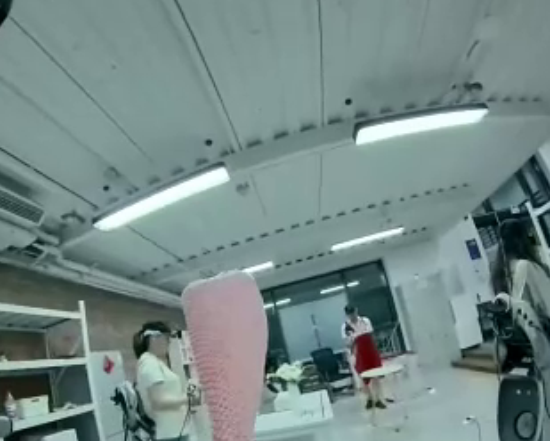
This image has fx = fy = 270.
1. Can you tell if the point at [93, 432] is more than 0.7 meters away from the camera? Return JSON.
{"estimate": true}
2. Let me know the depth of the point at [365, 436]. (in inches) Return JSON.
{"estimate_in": 87.1}
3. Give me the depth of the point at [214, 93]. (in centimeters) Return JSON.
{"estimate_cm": 185.7}
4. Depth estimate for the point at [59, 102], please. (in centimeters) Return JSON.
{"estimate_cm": 143.5}
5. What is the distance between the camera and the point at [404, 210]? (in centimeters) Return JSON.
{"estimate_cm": 412.9}
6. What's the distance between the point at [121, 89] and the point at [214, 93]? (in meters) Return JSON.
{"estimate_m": 0.601}
